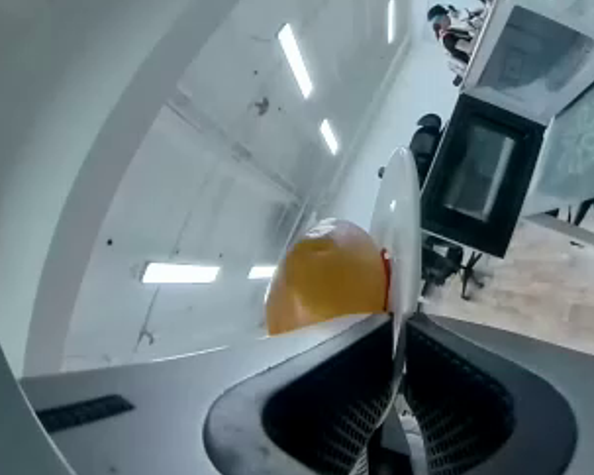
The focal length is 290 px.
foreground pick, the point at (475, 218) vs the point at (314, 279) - The point at (314, 279).
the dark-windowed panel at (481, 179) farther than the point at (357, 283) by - 45.2 cm.
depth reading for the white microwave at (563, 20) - 23.6 cm.
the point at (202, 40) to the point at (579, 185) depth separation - 83.3 cm.
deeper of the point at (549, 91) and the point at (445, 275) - The point at (445, 275).
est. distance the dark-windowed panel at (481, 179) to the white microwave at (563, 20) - 39.8 cm.
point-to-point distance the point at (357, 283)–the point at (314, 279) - 1.9 cm.
